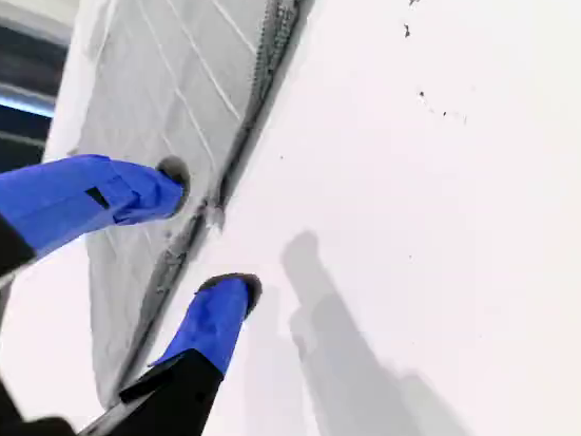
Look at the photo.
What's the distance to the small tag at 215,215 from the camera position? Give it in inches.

7.7 inches or so.

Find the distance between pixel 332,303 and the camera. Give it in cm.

About 13.3 centimeters.

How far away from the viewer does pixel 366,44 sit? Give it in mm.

About 137 millimeters from the camera.

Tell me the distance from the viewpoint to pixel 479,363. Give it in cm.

Pixel 479,363 sits about 9.5 centimeters away.

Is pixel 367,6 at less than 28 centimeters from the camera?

yep

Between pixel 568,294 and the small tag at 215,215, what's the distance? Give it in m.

My estimate is 0.137 meters.

